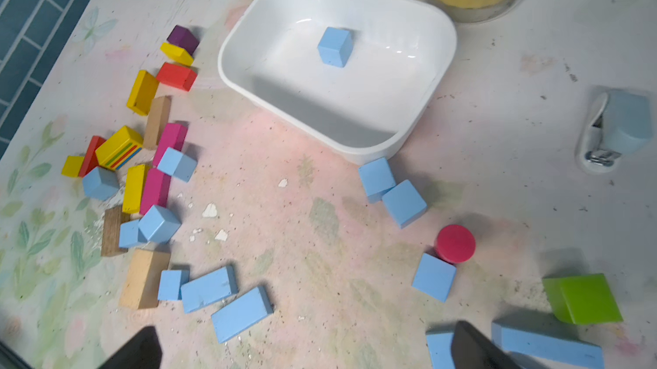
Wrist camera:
Q: Going to the light blue cube at pixel (336,42) after the red disc at pixel (456,240), would the gripper head left or right?
Options: right | left
A: left
Q: If y counts upward from the bottom of the image, does max(y of the red disc at pixel (456,240), y of the light blue cube at pixel (336,42)) equal the y of the red disc at pixel (456,240)?
Options: yes | no
A: no
